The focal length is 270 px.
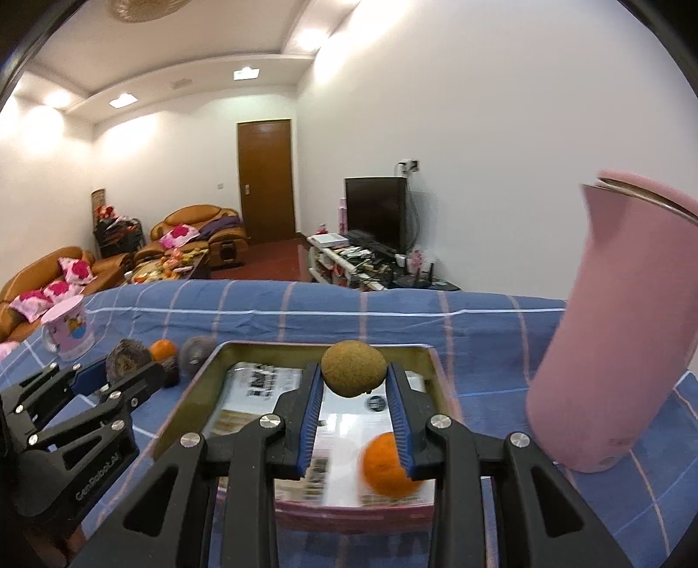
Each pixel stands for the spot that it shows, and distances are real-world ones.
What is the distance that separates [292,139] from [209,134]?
1396 millimetres

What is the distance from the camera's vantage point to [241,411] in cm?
21.7

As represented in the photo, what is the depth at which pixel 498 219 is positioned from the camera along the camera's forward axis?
3.262 feet

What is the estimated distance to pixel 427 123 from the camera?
1223mm

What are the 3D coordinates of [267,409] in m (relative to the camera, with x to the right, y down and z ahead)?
(-0.076, 0.098, 0.220)

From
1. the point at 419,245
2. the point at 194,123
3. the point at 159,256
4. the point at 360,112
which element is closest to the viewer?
the point at 419,245

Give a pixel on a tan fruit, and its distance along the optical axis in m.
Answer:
(354, 368), 0.108 m

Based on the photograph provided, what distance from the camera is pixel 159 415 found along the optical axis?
19.7cm

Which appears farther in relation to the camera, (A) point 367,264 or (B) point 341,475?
(A) point 367,264

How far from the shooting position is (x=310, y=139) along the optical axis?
10.179 feet

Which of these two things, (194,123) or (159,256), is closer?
(159,256)

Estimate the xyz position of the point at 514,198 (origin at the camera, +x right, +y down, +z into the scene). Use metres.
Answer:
(0.666, -0.419, 0.890)

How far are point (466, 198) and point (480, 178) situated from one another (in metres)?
0.130

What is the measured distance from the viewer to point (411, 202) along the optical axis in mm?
1527

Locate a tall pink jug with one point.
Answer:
(611,332)

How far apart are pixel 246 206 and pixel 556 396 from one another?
4.415m

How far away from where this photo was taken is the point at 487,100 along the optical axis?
0.823 m

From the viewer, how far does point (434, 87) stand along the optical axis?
107.0 cm

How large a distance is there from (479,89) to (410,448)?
1.387 meters
